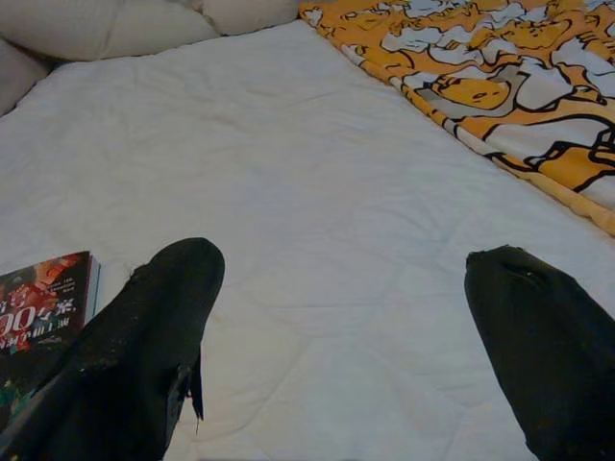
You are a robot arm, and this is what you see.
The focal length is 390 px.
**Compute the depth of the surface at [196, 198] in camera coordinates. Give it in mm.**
492

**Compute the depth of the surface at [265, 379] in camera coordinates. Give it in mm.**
300

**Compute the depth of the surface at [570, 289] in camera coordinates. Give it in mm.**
74

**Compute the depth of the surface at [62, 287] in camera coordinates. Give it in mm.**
372

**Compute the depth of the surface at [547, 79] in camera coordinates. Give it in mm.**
522

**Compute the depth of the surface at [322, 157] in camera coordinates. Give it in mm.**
531

